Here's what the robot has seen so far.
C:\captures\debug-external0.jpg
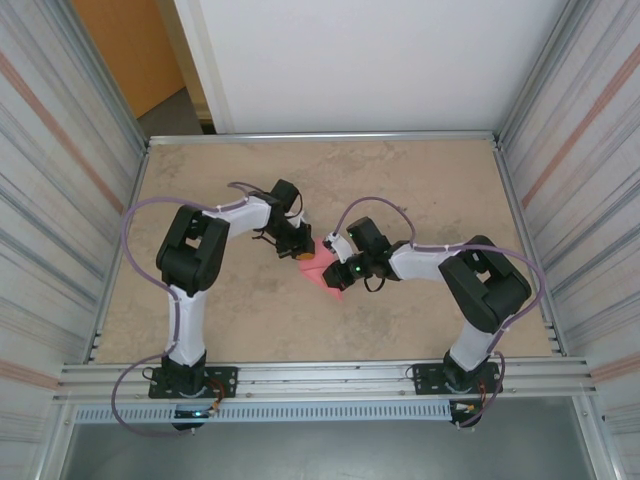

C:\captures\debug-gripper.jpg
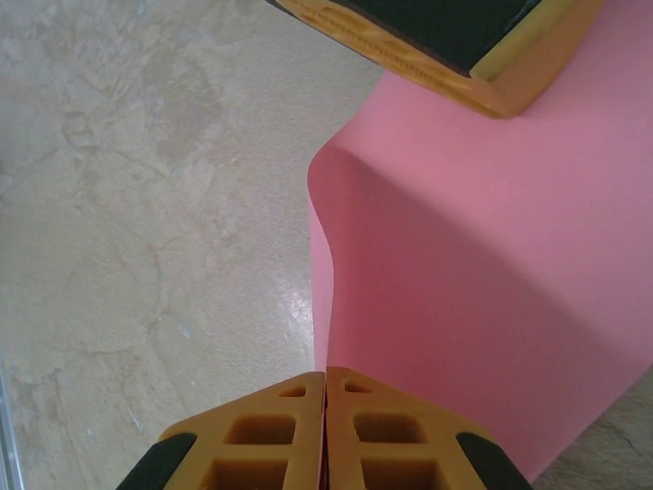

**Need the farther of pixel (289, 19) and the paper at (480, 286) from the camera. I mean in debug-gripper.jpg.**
Pixel (289, 19).

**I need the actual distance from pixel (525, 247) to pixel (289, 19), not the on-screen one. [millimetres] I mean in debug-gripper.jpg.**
Approx. 120 mm.

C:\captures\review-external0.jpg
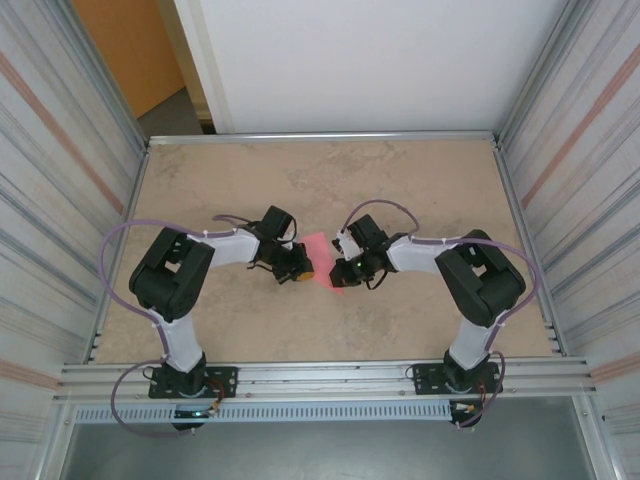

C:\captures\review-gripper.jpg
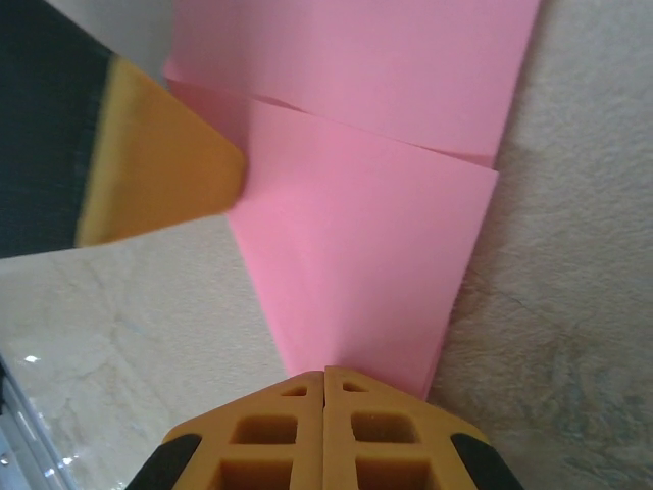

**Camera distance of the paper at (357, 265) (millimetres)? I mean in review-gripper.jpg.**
Approx. 88 mm.

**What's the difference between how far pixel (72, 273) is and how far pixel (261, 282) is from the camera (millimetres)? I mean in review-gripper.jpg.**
Approx. 76 mm.

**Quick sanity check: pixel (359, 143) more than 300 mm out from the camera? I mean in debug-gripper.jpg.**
No.

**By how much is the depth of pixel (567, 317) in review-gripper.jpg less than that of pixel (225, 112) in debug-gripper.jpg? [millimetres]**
97 mm.

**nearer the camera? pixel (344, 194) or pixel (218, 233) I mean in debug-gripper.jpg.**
Pixel (344, 194).

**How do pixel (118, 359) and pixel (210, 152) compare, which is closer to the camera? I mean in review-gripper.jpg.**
Pixel (210, 152).

